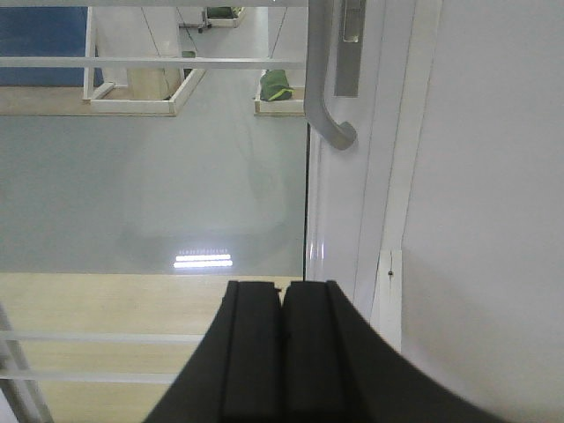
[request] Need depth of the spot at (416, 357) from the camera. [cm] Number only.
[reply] 75.1
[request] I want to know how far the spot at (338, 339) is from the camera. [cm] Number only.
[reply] 8.9
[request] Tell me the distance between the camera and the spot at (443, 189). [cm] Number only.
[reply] 59.0
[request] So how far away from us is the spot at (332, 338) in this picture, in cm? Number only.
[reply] 9.0
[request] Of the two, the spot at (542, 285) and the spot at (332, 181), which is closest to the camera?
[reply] spot at (332, 181)
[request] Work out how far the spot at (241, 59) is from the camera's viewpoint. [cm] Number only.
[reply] 50.1
